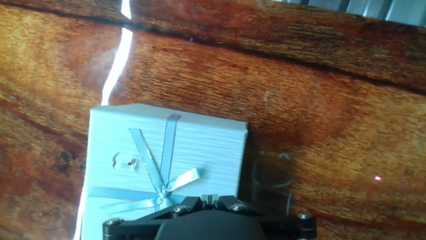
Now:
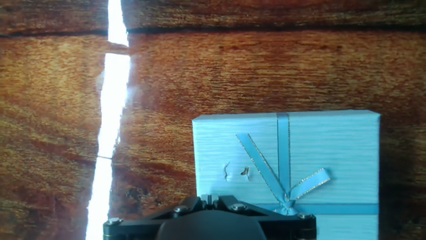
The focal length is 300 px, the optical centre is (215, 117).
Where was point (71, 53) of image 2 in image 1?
[32, 25]
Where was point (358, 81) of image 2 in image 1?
[257, 100]
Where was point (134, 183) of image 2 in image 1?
[66, 147]
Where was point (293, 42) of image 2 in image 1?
[212, 56]
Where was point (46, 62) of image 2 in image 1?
[11, 29]
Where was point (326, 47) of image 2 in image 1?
[236, 66]
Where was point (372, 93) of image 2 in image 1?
[266, 112]
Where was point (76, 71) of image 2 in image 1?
[34, 42]
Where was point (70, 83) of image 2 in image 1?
[28, 52]
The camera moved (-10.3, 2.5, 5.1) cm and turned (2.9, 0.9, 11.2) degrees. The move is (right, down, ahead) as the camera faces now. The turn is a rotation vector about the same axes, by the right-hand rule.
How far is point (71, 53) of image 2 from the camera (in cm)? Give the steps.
Same point in image 1: (32, 25)
Lens distortion: small
Corrected for the turn = (32, 25) rotated by (-2.9, -0.9, -11.2) degrees = (15, 78)
Shift in x = 15 - 71 = -56 px
Pixels from centre = 15 - 215 = -200 px
Depth = (focal length * move right - pixels from centre * move ahead) / shift = (300 * (-10.3) - (-200) * 5.1) / (-56) = (-3090 - (-1020)) / (-56) = -2070 / (-56) = 37.0 cm
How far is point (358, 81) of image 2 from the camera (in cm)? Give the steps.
Same point in image 1: (257, 100)
Lens distortion: small
Corrected for the turn = (257, 100) rotated by (-2.9, -0.9, -11.2) degrees = (250, 108)
Shift in x = 250 - 358 = -108 px
Pixels from centre = 250 - 215 = 35 px
Depth = (focal length * move right - pixels from centre * move ahead) / shift = (300 * (-10.3) - 35 * 5.1) / (-108) = (-3090 - 178.5) / (-108) = -3268.5 / (-108) = 30.3 cm
